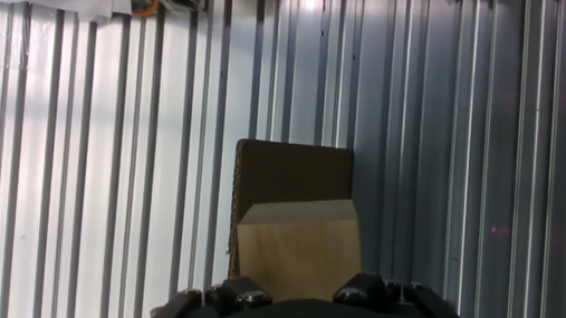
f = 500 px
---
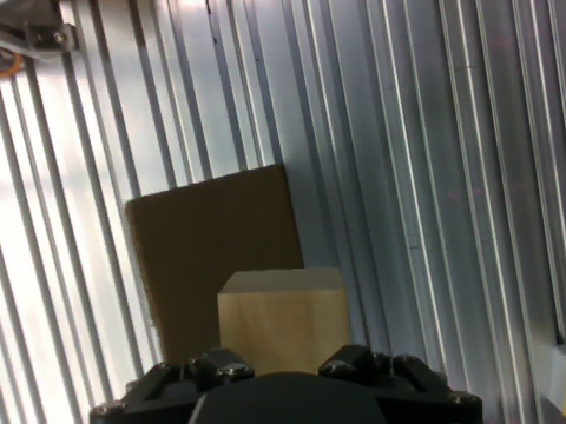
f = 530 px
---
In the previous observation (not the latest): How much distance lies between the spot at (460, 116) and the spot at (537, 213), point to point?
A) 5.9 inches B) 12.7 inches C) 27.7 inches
A)
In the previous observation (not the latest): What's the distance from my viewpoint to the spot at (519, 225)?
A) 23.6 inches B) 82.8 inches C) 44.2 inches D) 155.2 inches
A)
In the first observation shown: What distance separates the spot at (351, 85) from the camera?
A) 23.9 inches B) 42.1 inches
A)
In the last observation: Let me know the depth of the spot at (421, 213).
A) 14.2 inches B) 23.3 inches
B)
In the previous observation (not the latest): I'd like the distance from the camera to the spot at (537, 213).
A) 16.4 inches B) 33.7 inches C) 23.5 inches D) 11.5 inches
C)
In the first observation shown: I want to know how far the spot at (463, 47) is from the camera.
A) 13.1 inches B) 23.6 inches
B)
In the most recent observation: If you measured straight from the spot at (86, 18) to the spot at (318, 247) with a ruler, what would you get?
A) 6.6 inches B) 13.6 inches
B)
